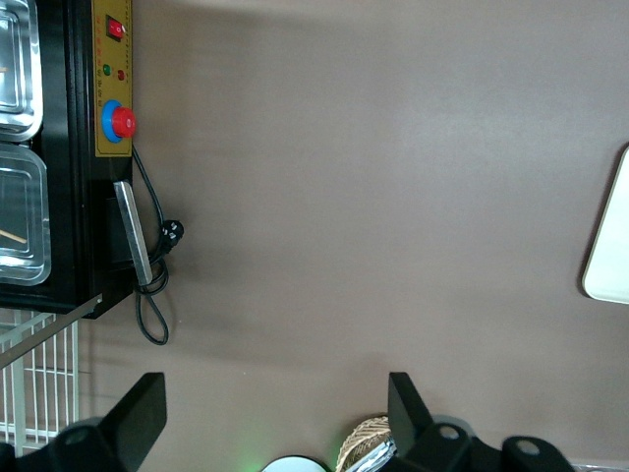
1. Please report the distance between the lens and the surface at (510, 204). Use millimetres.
582
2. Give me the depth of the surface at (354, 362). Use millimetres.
655
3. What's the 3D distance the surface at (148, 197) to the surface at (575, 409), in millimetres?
804
